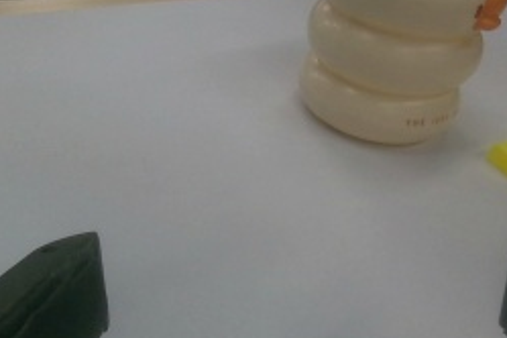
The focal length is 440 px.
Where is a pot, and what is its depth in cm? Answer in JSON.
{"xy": [391, 64], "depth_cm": 23.0}
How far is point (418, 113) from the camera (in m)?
0.249
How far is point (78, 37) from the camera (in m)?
0.327
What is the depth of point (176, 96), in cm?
28.2
